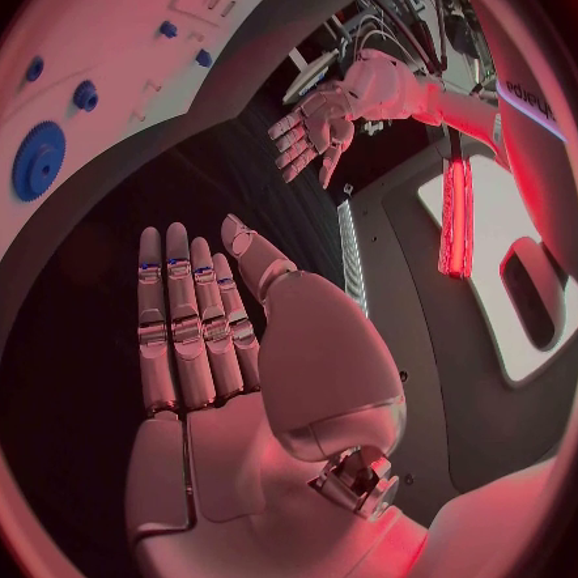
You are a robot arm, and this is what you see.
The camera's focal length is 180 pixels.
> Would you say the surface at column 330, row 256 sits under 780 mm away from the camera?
No
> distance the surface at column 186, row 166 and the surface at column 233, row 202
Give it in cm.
28.8 cm
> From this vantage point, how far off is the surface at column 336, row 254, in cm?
213.5 cm
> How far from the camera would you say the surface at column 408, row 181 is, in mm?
2065 mm
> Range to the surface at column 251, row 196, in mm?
1003 mm
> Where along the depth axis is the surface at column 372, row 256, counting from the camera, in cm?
215.4 cm
